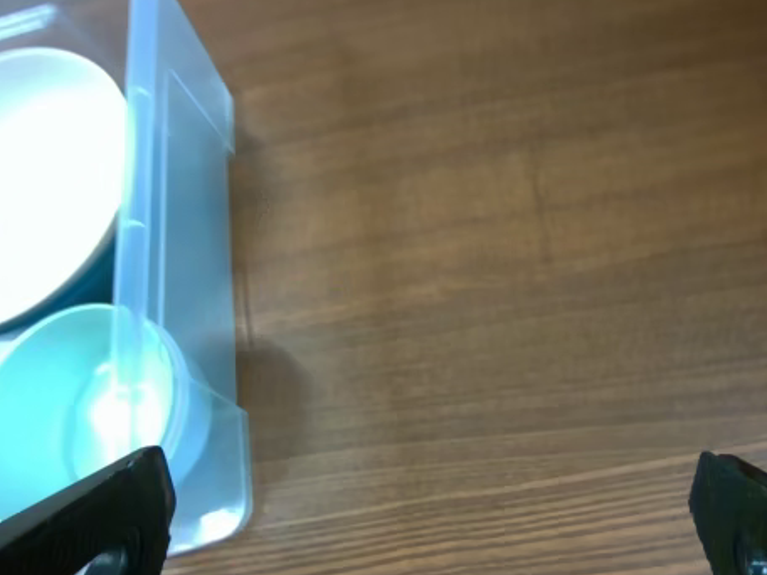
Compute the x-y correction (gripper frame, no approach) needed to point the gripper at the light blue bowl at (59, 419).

22.6 cm left, 13.6 cm down

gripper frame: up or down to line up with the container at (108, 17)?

up

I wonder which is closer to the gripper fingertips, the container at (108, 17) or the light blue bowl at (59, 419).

the light blue bowl

